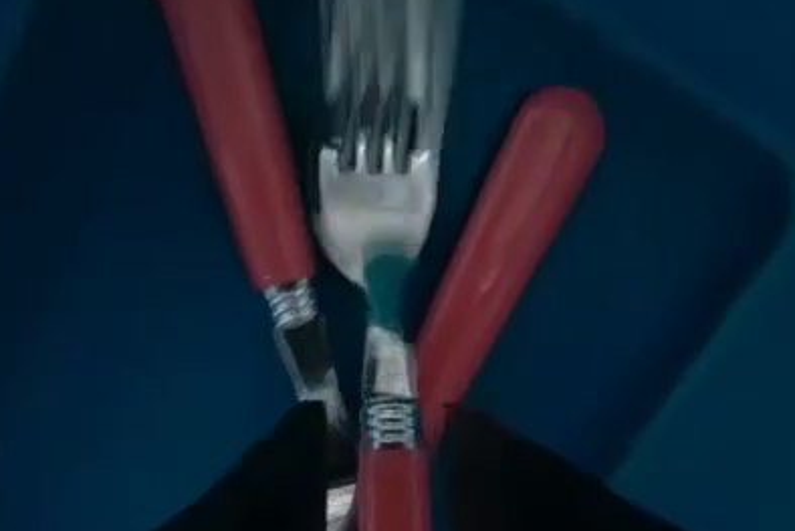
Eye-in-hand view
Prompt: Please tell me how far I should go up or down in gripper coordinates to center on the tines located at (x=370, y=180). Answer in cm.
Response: up 3.8

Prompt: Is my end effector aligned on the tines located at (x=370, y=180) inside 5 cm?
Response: yes

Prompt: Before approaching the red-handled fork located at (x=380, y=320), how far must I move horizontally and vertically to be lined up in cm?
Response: left 0.3, up 1.1

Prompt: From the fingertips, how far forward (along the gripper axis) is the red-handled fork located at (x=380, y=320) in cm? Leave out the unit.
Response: 3.0

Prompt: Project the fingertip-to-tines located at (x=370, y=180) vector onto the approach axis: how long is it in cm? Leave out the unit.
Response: 3.3

